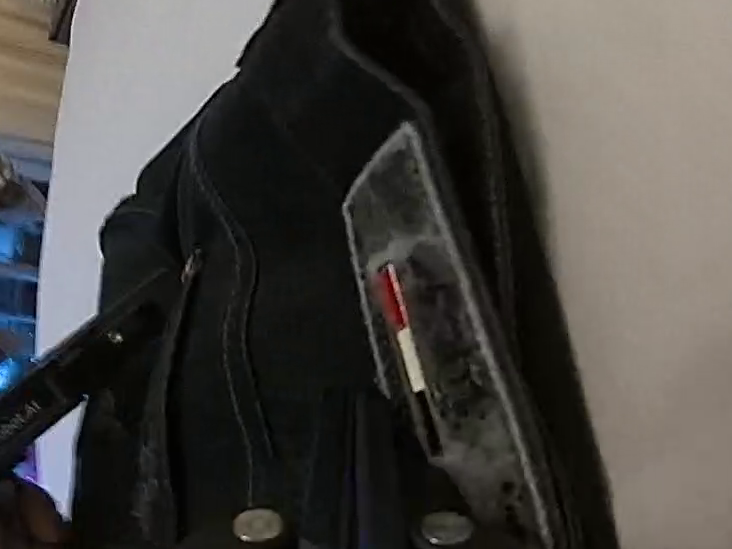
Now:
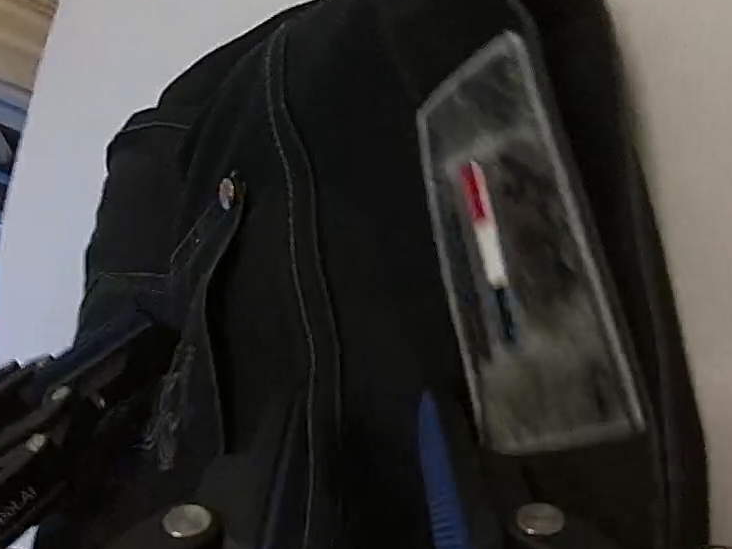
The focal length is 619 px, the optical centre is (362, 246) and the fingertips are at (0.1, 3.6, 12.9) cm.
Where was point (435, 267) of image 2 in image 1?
[372, 369]
